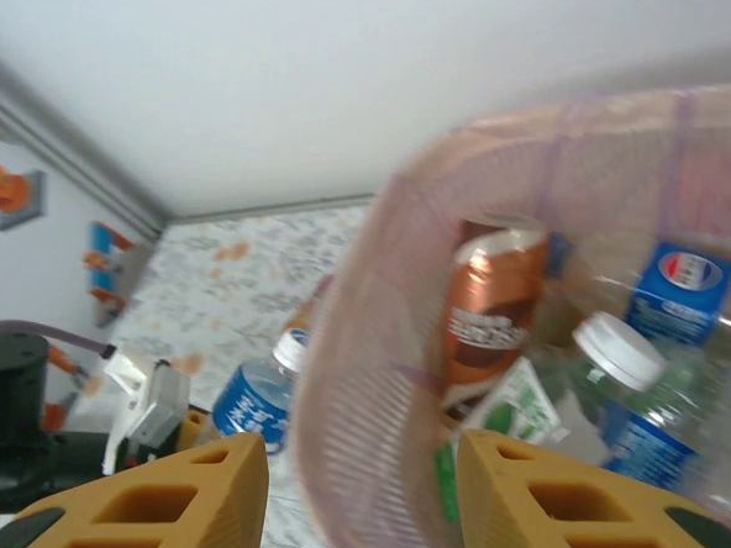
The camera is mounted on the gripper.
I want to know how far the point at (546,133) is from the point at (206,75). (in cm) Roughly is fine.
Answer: 54 centimeters or so.
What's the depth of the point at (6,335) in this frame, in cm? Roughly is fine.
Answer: Roughly 33 centimeters.
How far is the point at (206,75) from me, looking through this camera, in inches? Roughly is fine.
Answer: The camera is 26 inches from the point at (206,75).
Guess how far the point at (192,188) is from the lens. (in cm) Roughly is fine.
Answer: 92 centimeters from the camera.
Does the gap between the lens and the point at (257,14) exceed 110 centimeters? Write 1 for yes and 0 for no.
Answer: 0
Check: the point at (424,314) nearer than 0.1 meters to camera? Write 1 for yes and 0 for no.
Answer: 0
